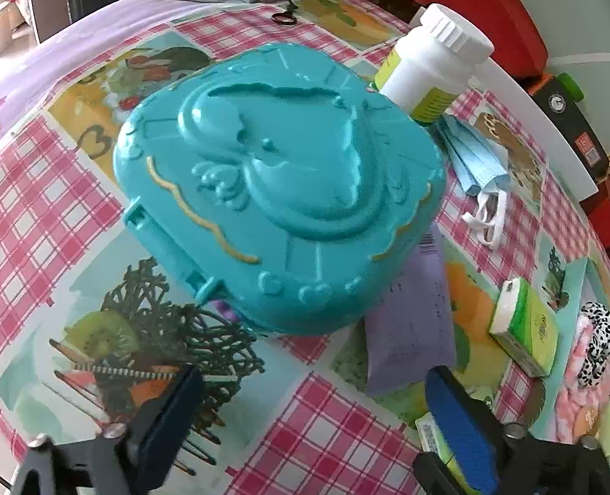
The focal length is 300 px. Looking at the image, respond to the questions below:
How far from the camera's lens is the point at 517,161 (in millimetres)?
270

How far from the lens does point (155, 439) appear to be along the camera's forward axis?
0.06 metres

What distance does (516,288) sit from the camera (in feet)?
0.55

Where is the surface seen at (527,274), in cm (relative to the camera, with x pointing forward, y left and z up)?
(20.5, -18.8, -1.6)

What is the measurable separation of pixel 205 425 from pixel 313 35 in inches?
12.44

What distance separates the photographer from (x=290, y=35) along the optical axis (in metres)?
0.23

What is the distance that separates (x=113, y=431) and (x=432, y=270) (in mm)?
160

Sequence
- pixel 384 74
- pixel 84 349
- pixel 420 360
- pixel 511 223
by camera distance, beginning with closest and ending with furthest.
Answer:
pixel 84 349 < pixel 420 360 < pixel 384 74 < pixel 511 223

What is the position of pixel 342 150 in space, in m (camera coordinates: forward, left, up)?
(0.068, -0.008, 0.023)

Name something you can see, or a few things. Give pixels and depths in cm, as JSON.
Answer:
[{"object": "teal heart-embossed case", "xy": [278, 185], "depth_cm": 6.0}]

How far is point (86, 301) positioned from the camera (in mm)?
113

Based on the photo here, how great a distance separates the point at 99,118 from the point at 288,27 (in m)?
0.19

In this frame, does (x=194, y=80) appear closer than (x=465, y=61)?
Yes

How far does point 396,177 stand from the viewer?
2.84 inches

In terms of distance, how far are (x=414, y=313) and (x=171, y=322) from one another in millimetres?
117

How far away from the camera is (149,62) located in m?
0.17

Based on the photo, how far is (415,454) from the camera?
12.8cm
